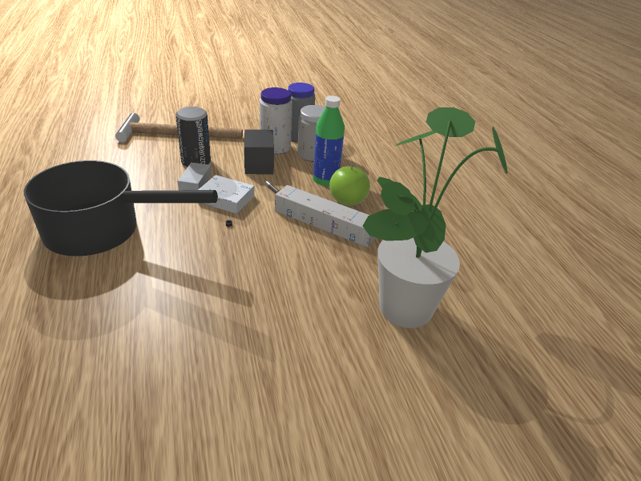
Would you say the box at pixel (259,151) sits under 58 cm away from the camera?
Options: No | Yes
No
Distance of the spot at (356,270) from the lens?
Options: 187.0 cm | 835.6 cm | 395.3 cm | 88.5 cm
88.5 cm
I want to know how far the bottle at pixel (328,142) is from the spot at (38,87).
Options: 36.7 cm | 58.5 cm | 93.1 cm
93.1 cm
